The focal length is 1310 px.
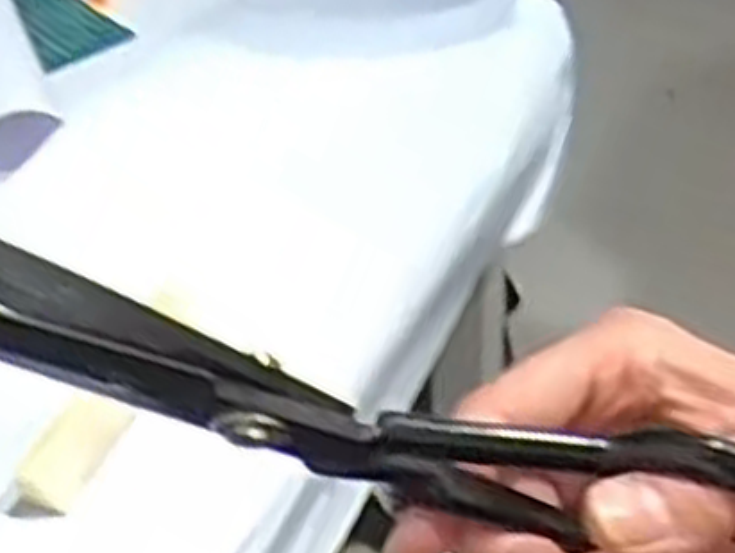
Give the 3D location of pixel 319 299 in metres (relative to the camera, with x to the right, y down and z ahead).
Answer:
(-0.033, 0.016, 0.896)

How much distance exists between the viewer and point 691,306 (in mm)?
2135

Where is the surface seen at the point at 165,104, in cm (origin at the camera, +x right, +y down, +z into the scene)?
(-13.1, -11.1, 84.5)

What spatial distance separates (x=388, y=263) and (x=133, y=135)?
7.67 inches

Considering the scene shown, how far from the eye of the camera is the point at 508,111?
946mm

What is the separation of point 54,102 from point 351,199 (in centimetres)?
20.9

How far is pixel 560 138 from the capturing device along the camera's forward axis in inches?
38.94

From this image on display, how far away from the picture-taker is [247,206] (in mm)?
878

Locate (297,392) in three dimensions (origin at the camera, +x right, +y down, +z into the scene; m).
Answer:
(-0.014, 0.024, 0.268)

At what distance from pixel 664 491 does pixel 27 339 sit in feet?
0.43

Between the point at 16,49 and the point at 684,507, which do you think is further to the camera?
the point at 16,49

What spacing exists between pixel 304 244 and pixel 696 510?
630mm

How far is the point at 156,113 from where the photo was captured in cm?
84.3

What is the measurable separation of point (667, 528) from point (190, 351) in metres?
0.10

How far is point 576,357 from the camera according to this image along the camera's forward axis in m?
0.32

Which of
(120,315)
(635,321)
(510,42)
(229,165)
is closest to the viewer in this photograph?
(120,315)

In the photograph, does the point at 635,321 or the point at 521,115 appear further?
the point at 521,115

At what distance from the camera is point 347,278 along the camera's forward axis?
90.1 centimetres

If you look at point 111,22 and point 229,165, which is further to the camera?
point 111,22

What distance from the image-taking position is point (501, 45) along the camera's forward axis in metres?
0.96

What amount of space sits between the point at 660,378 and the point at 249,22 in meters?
0.65

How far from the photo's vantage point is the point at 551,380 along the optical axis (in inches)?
12.65

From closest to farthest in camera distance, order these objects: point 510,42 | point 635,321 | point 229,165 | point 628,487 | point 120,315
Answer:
point 120,315, point 628,487, point 635,321, point 229,165, point 510,42
